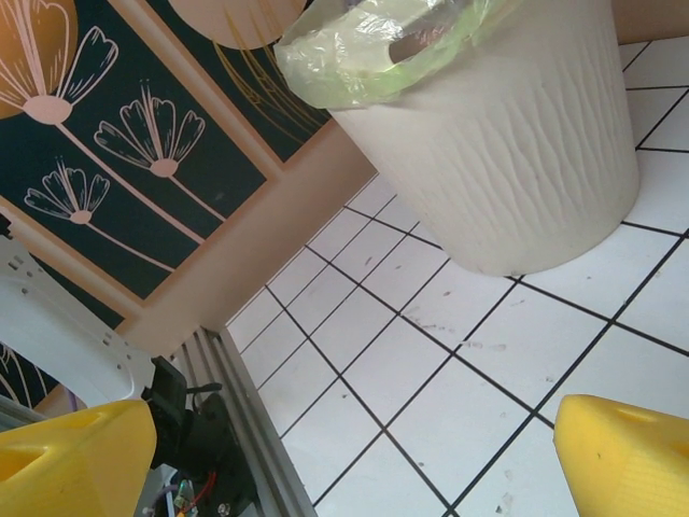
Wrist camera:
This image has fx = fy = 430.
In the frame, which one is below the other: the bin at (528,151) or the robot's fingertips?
In the frame, the robot's fingertips are below the bin at (528,151).

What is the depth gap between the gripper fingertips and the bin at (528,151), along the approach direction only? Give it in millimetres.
Around 266 millimetres to go.

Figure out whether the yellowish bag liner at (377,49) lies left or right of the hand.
That's right.

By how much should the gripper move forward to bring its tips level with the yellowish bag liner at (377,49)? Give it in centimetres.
24.0 centimetres in the pointing direction.

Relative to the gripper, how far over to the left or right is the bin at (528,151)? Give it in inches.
Looks like 5.5 inches right.

